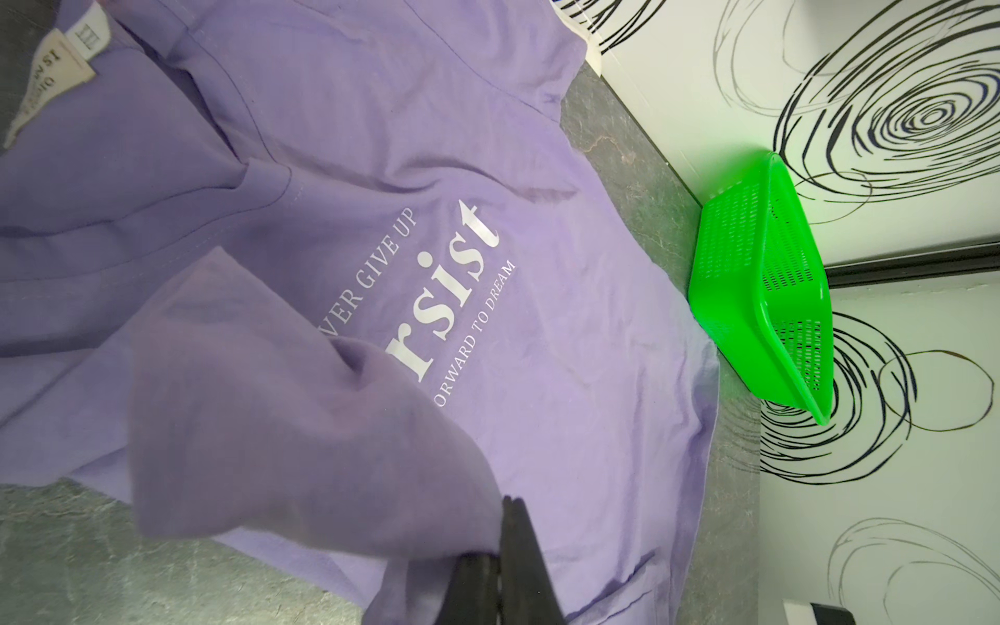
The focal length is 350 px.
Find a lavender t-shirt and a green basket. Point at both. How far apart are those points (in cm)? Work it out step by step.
Lavender t-shirt: at (345, 141), depth ≈ 21.3 cm
Green basket: at (758, 294), depth ≈ 39.6 cm
Gap in the image plane ≈ 39.6 cm
Depth gap = 39.6 - 21.3 = 18.3 cm
Total distance = sqrt(gap in the image plane^2 + depth gap^2) = sqrt(39.6^2 + 18.3^2) = 43.6 cm
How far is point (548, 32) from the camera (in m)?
0.337
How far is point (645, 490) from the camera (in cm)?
38.9
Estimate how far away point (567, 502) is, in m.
0.308
